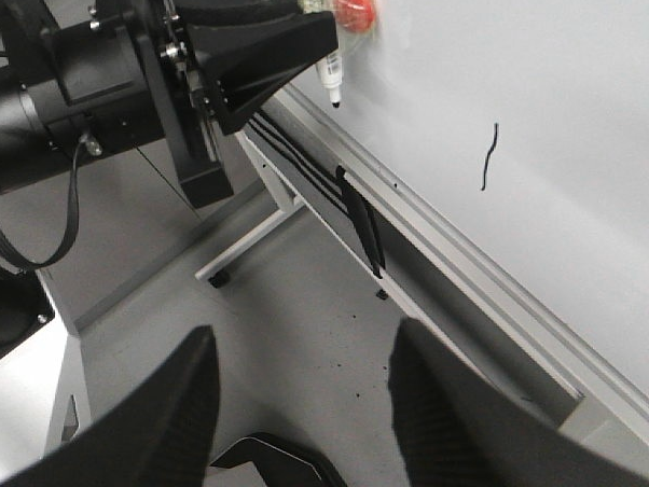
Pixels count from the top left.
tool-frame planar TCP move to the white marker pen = 1.5cm to the right, 4.7cm up
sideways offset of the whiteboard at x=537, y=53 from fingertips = 8.2cm to the right
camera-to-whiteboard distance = 18.9cm
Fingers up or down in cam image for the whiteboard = up
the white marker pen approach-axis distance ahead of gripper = 19.7cm
